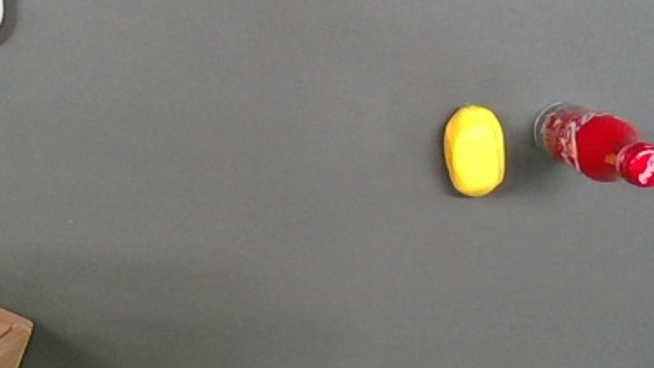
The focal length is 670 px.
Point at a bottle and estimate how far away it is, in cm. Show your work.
Location: (595, 143)
Endpoints: (587, 176), (616, 117)
Apparent size = sqrt((616 - 587)^2 + (176 - 117)^2) = 66 px
Physical size: about 4.9 cm
Distance = focal length * physical size / apparent size = 670 * 4.9 / 66 = 49.7 cm
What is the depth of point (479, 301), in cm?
64.4
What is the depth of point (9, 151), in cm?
61.9
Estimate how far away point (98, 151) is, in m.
0.62
